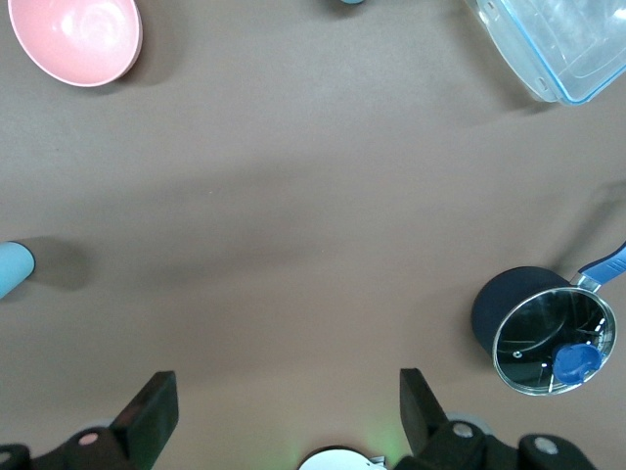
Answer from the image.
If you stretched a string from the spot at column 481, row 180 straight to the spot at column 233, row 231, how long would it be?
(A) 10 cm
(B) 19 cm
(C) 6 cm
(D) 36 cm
D
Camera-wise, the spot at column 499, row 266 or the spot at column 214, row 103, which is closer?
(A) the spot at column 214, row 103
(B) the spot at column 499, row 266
A
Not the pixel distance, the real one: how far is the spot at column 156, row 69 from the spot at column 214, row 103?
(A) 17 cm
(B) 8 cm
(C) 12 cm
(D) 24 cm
B
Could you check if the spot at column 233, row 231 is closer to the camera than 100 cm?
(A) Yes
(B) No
A
